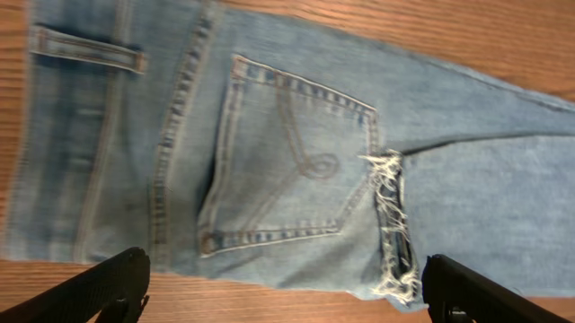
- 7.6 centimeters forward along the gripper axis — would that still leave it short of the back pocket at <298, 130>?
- Yes
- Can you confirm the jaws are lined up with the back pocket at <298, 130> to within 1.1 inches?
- Yes
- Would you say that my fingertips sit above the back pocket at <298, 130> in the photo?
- No
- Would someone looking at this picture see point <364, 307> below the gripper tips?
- Yes
